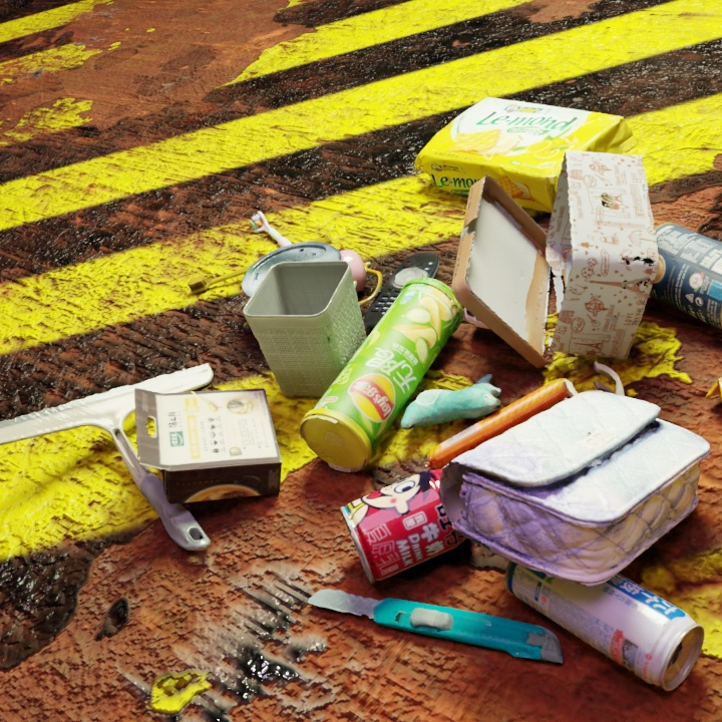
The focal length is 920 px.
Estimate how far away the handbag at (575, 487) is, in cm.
68.7
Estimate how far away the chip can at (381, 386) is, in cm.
89.0
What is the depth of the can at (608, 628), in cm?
64.6
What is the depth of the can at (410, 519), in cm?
73.7
